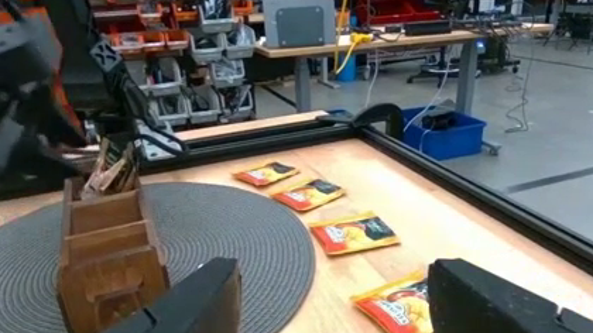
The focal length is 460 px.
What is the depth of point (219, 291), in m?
0.081
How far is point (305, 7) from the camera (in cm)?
214.6
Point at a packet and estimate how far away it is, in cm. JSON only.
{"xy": [359, 232], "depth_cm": 46.5}
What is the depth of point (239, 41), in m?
2.111
